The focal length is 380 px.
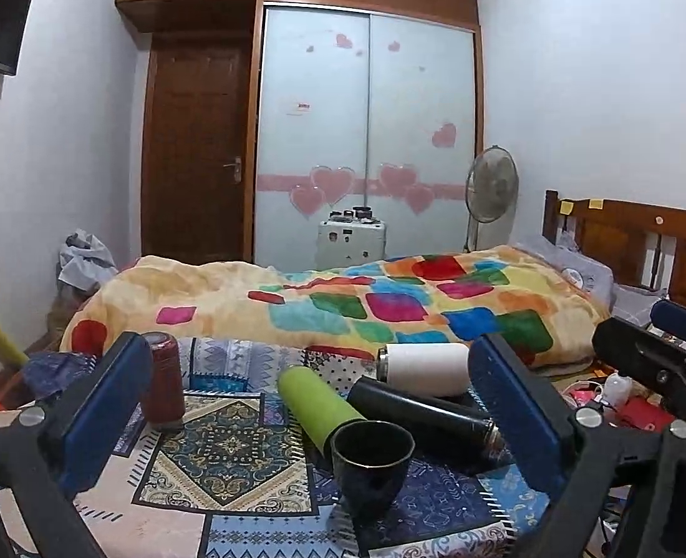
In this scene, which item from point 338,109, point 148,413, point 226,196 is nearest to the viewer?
point 148,413

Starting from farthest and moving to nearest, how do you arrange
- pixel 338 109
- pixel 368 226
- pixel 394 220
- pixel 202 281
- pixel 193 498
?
pixel 394 220
pixel 338 109
pixel 368 226
pixel 202 281
pixel 193 498

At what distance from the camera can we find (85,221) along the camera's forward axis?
6.175ft

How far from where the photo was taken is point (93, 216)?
198.9 centimetres

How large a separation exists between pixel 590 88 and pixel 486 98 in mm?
1022

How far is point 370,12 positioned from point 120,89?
6.043 ft

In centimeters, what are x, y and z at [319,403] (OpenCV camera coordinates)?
(-2.6, 14.9, 43.9)

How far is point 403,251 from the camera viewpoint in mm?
2474

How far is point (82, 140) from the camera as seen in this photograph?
67.99 inches

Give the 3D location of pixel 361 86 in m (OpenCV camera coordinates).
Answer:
(0.132, -1.196, 2.186)

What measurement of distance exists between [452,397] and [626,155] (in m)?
1.347

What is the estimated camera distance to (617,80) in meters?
1.140

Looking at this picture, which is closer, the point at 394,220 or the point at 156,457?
the point at 156,457

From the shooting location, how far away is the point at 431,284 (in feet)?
4.049

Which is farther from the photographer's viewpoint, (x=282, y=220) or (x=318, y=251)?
(x=282, y=220)

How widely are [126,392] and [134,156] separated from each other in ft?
10.122

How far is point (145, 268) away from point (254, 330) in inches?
16.71

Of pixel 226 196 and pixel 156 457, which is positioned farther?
pixel 226 196

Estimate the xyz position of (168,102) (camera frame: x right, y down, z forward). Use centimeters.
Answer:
(-135.5, -134.6, 251.7)

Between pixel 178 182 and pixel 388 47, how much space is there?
1.848 m

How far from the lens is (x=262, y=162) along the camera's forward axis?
222.5cm

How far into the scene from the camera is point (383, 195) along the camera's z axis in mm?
2376

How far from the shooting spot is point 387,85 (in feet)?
7.231
